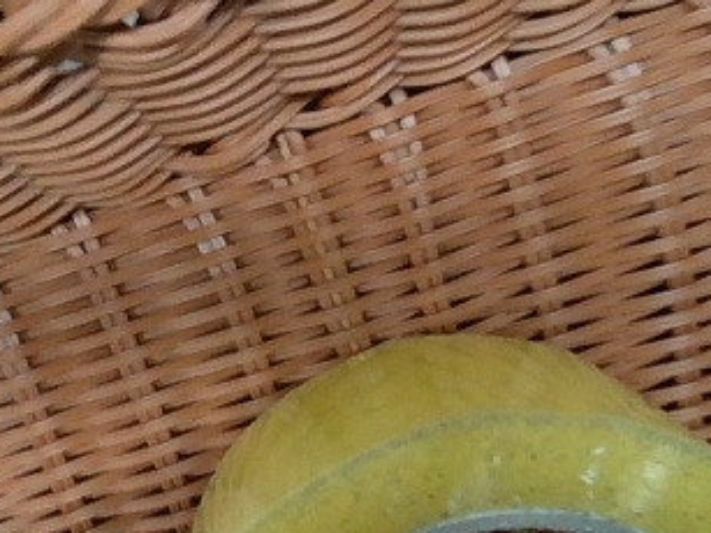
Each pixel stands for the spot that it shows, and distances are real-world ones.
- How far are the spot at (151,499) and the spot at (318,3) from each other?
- 4.1 in
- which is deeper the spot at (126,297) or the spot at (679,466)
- The spot at (126,297)
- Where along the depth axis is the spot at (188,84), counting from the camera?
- 5.6 in
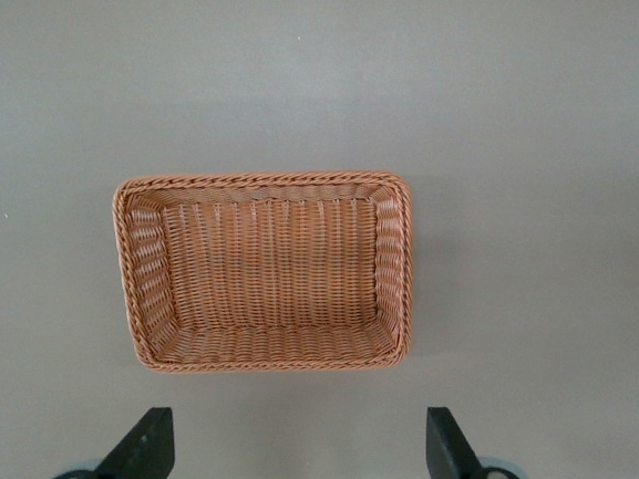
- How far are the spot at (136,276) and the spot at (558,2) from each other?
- 23.4 in
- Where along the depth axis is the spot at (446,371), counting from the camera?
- 23.4 in
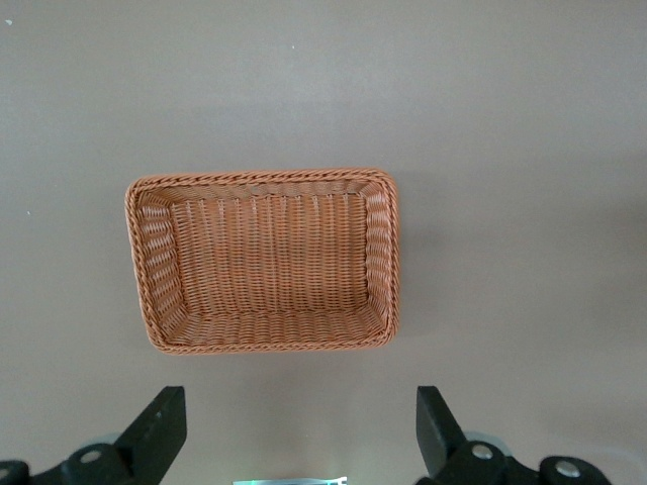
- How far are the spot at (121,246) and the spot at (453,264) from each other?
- 19.0 in
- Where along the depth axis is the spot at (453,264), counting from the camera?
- 22.6 in
